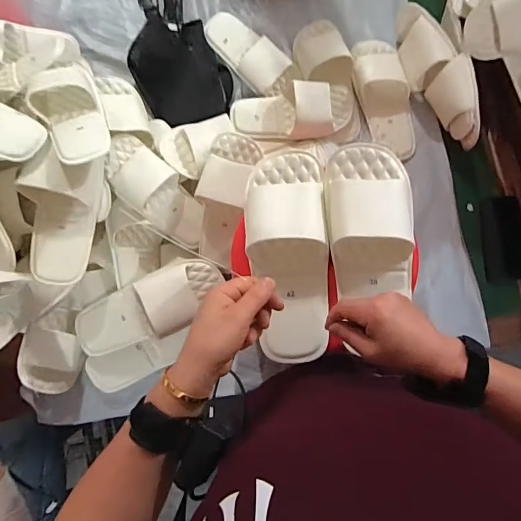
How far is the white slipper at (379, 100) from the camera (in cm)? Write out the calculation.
Edges: (365, 41), (407, 160)
Physical size across the view ≈ 25.1 cm
Size in pixels = sqrt((407 - 365)^2 + (160 - 41)^2) = 126 px
Focal length ≈ 400 px
Depth = focal length * physical size / size in pixels = 400 * 25.1 / 126 = 79.7 cm
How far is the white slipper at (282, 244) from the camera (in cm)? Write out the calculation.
Edges: (278, 151), (299, 363)
Physical size across the view ≈ 26.9 cm
Size in pixels = sqrt((299 - 278)^2 + (363 - 151)^2) = 213 px
Depth = focal length * physical size / size in pixels = 400 * 26.9 / 213 = 50.5 cm
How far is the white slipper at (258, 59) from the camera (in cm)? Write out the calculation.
Edges: (209, 18), (279, 88)
Physical size across the view ≈ 19.6 cm
Size in pixels = sqrt((279 - 209)^2 + (88 - 18)^2) = 99 px
Depth = focal length * physical size / size in pixels = 400 * 19.6 / 99 = 79.2 cm
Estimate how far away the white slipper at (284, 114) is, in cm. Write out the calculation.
Edges: (230, 110), (353, 110)
Physical size across the view ≈ 23.5 cm
Size in pixels = 353 - 230 = 123 px
Depth = focal length * physical size / size in pixels = 400 * 23.5 / 123 = 76.4 cm
